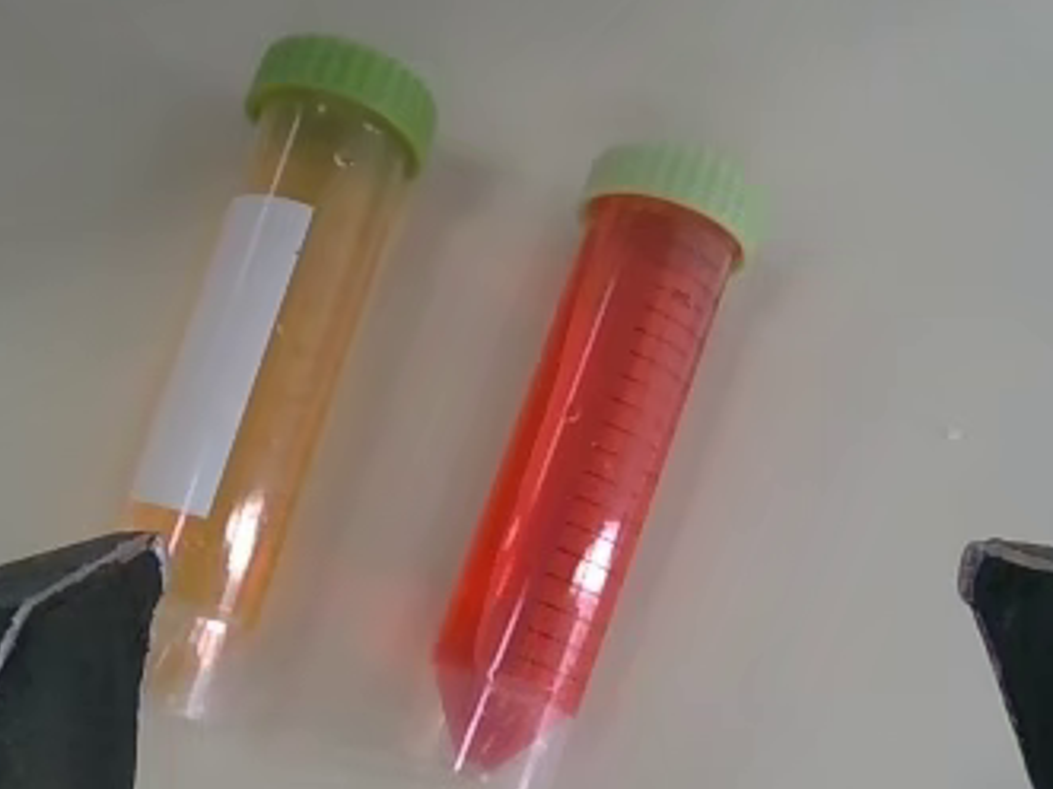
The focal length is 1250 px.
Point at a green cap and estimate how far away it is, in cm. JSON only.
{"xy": [303, 65], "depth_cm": 22.0}
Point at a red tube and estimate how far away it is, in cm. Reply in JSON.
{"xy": [577, 478], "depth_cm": 22.1}
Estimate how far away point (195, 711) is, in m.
0.222
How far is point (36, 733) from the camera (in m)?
0.074
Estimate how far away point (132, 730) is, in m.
0.094
